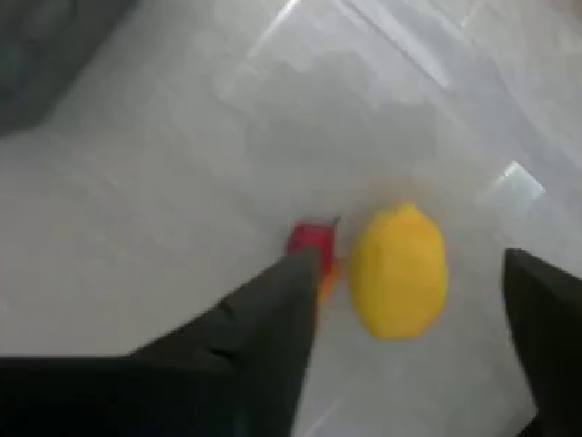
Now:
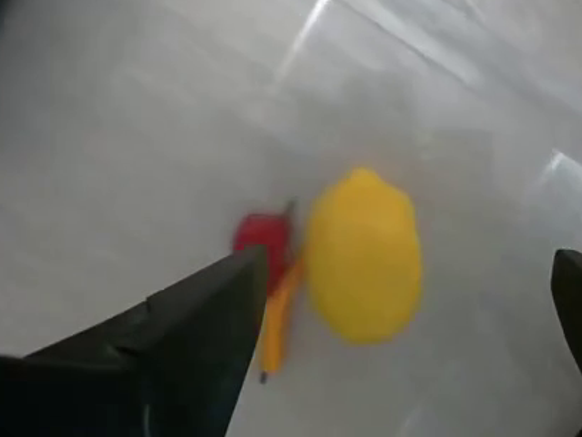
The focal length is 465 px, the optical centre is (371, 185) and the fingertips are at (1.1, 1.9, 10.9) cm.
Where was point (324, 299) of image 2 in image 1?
[365, 302]
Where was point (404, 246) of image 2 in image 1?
[437, 269]
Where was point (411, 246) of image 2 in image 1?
[442, 270]
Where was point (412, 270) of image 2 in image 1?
[440, 288]
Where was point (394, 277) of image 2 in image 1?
[425, 292]
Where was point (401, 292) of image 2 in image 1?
[428, 304]
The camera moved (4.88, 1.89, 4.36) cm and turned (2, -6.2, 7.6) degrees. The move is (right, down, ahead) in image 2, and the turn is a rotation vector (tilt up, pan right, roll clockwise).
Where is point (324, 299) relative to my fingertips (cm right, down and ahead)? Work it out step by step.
Match in image 1: (365, 302)
Lens distortion: small
Corrected for the turn = (365, 302) rotated by (-2, 6.2, -7.6) degrees = (432, 317)
Parallax in x = 432 - 324 = 108 px
Pixels from centre = 432 - 371 = 61 px
Depth = (focal length · move right - pixels from centre · move ahead) / parallax = (465 · 4.88 - 61 · 4.36) / 108 = (2269.2 - 265.96) / 108 = 2003.24 / 108 = 18.5 cm
Right of the camera = (x - centre x) · depth / focal length = (324 - 371) · 18.5 / 465 = -1.9 cm
Down from the camera = (y - centre y) · depth / focal length = (299 - 185) · 18.5 / 465 = 4.5 cm
Offset = (right, down, depth) - fingertips = (-1.9, 4.5, 18.5) - (1.1, 1.9, 10.9) = (-3.0, 2.6, 7.6) cm
Between the fingers? no
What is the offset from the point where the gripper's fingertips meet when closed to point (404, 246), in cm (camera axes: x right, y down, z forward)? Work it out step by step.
Match in image 1: (437, 269)
Lens distortion: small
Corrected for the turn = (437, 269) rotated by (-2, 6.2, -7.6) degrees = (502, 275)
Parallax in x = 502 - 404 = 98 px
Pixels from centre = 502 - 371 = 131 px
Depth = (focal length · move right - pixels from centre · move ahead) / parallax = (465 · 4.88 - 131 · 4.36) / 98 = (2269.2 - 571.16) / 98 = 1698.04 / 98 = 17.3 cm
Right of the camera = (x - centre x) · depth / focal length = (404 - 371) · 17.3 / 465 = 1.2 cm
Down from the camera = (y - centre y) · depth / focal length = (246 - 185) · 17.3 / 465 = 2.3 cm
Offset = (right, down, depth) - fingertips = (1.2, 2.3, 17.3) - (1.1, 1.9, 10.9) = (0.1, 0.4, 6.4) cm
Between the fingers? no
